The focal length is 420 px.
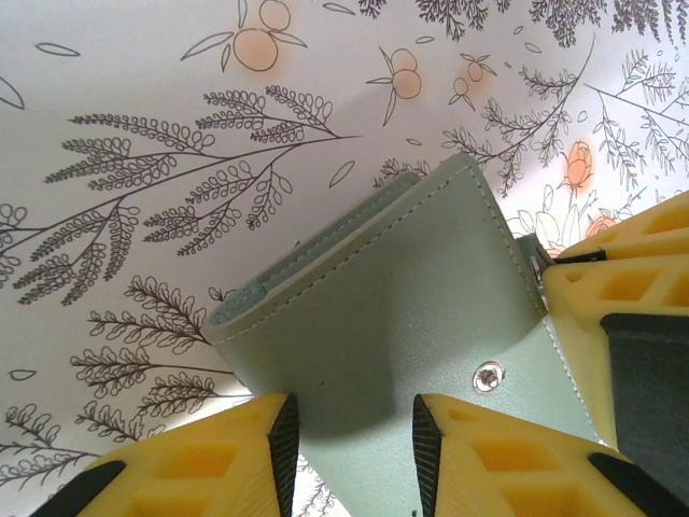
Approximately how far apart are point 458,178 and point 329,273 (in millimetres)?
37

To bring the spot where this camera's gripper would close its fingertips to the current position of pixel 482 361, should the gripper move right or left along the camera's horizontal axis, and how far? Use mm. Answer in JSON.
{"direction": "right", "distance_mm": 32}

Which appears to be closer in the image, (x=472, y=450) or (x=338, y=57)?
(x=472, y=450)

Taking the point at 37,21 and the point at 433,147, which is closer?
the point at 37,21

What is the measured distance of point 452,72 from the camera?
0.455 feet

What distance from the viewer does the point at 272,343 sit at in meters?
0.090

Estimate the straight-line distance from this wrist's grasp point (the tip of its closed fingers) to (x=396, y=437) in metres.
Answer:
0.017

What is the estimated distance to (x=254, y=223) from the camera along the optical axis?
0.358 feet

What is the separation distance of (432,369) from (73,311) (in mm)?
82

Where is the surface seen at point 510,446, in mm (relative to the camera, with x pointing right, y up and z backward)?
(27, -31, -69)

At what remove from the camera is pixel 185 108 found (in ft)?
0.325

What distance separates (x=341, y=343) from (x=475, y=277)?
0.116 ft

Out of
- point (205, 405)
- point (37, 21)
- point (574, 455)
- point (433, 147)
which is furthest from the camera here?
point (433, 147)

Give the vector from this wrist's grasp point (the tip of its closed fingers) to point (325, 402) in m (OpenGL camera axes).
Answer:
(-0.007, 0.001, -0.003)

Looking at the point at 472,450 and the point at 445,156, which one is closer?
the point at 472,450

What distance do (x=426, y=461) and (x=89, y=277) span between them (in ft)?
0.265

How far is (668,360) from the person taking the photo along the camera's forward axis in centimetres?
6.7

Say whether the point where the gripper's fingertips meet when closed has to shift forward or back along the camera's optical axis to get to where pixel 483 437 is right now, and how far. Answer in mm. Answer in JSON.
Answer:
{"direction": "back", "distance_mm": 25}

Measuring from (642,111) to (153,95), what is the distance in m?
0.214

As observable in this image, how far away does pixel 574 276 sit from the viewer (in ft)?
0.327

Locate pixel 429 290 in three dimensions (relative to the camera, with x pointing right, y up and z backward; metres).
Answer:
(0.019, -0.007, -0.097)

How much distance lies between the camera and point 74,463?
3.63 inches

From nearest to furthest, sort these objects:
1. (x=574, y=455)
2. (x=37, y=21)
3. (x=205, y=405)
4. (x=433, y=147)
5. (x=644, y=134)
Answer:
(x=574, y=455) → (x=37, y=21) → (x=205, y=405) → (x=433, y=147) → (x=644, y=134)

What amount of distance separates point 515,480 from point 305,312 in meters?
0.050

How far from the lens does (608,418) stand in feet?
0.284

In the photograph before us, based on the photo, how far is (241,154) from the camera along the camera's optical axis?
10.6 centimetres

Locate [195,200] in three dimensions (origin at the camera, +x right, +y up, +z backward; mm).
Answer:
(-37, 14, -101)
